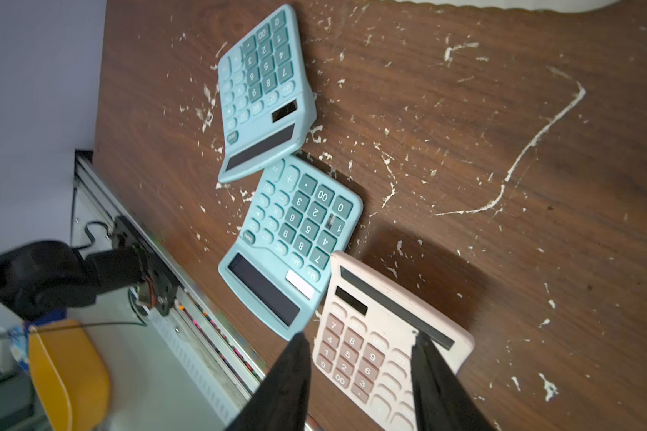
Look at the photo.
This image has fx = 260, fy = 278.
[request] Which direction, left or right as seen in the image, should the pale pink plastic calculator @ (374, 315) be nudged to get it closer to the teal calculator @ (267, 100)?
1: right
2: left
[reply] 2
[request] To tow the pale pink plastic calculator @ (374, 315) farther from the teal calculator @ (267, 100), which way should the robot drag it, left or right?
1: left
2: right
[reply] 2
[request] Discarding the one that sits higher in the picture, which of the teal calculator @ (267, 100) or the pale pink plastic calculator @ (374, 315) is kept?
1: the pale pink plastic calculator
2: the teal calculator
[reply] 1
